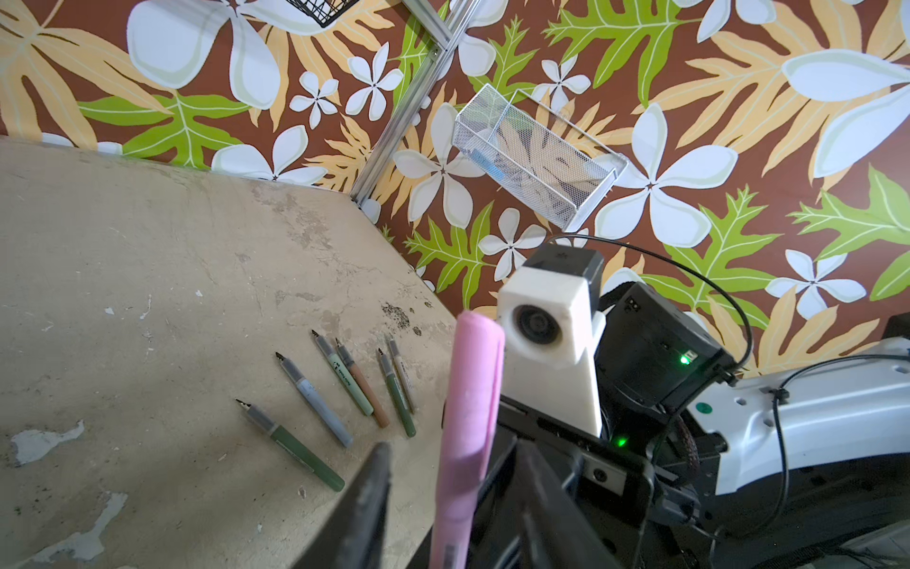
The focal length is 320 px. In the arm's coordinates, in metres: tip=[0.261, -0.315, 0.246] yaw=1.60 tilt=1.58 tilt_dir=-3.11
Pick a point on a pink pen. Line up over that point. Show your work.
Pink pen: pixel (475, 380)
Where the gripper would land: below the image
Error right in the image ≈ -0.014 m
Error up in the image ≈ -0.003 m
Image right, in the arm's axes = (cos(yaw), sin(yaw)) = (cos(1.60), sin(1.60)) = (-0.029, 1.000)
Image up, in the arm's axes = (-sin(yaw), cos(yaw)) = (-1.000, -0.029)
Move = error right × image right + error up × image up = -0.014 × (-0.029, 1.000) + (-0.003) × (-1.000, -0.029) = (0.003, -0.014) m
New position = tip + move = (0.261, -0.315) + (0.003, -0.014) = (0.264, -0.329) m
Distance to move = √(0.003² + (-0.014)²) = 0.014 m
Lined up already (within 0.02 m)? 0.014 < 0.02, so yes
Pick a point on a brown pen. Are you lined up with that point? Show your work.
Brown pen: pixel (352, 366)
Where the gripper would land: below the image
Error right in the image ≈ 0.006 m
Error up in the image ≈ 0.253 m
Image right, in the arm's axes = (cos(yaw), sin(yaw)) = (cos(1.60), sin(1.60)) = (-0.029, 1.000)
Image up, in the arm's axes = (-sin(yaw), cos(yaw)) = (-1.000, -0.029)
Move = error right × image right + error up × image up = 0.006 × (-0.029, 1.000) + 0.253 × (-1.000, -0.029) = (-0.253, -0.001) m
New position = tip + move = (0.261, -0.315) + (-0.253, -0.001) = (0.008, -0.316) m
Distance to move = √((-0.253)² + (-0.001)²) = 0.253 m
Lined up (within 0.02 m)? 0.253 ≥ 0.02, so no
